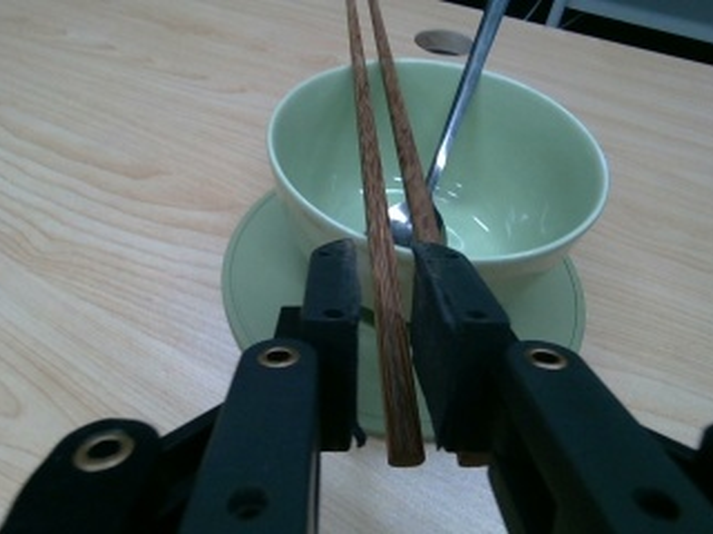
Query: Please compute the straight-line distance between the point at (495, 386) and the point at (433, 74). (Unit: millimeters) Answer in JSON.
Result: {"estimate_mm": 176}
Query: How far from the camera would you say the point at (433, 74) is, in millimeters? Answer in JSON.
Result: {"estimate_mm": 216}
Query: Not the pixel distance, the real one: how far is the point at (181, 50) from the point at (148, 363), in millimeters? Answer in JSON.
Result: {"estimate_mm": 270}
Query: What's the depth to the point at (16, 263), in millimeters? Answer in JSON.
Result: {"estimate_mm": 211}
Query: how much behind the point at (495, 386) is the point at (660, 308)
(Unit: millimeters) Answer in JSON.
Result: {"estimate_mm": 146}
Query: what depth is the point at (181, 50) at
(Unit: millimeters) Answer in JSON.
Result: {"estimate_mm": 358}
